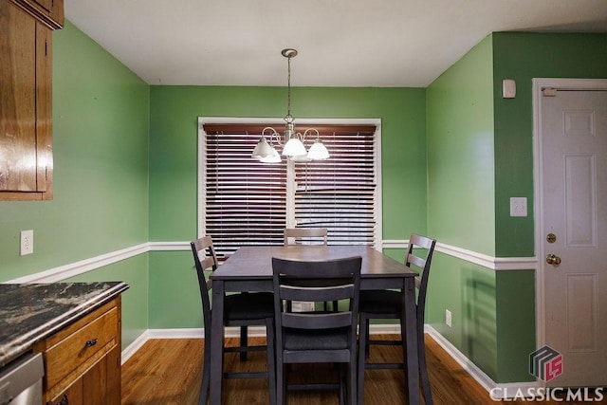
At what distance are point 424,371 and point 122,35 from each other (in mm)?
3011

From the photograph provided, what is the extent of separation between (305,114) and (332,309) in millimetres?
1925

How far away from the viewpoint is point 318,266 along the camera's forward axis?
1.50 metres

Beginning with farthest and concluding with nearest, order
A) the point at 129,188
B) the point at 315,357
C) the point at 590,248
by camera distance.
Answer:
the point at 129,188 → the point at 590,248 → the point at 315,357

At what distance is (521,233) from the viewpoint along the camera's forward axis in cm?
213

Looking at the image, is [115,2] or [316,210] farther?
[316,210]

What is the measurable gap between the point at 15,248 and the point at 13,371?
1.10 m

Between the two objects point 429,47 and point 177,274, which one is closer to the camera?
point 429,47

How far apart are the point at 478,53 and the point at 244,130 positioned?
2.07 m

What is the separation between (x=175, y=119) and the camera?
10.1 ft

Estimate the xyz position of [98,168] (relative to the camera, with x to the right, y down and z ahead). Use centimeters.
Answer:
(-150, -25, 229)

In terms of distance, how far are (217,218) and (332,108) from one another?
62.7 inches

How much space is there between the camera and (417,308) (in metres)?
2.00

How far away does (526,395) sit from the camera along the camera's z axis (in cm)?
211

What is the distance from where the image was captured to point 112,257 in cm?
242

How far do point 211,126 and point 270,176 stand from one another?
76 cm

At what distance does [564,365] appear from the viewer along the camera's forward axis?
2.13 meters

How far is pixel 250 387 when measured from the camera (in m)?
2.19

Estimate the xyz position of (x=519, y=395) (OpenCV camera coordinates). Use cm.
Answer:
(145, 130, 210)

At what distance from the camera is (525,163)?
2.14 metres

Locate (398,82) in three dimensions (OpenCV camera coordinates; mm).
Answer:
(932, -1169, 3062)

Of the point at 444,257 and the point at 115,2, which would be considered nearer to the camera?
the point at 115,2

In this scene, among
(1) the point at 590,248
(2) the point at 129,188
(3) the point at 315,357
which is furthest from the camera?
(2) the point at 129,188
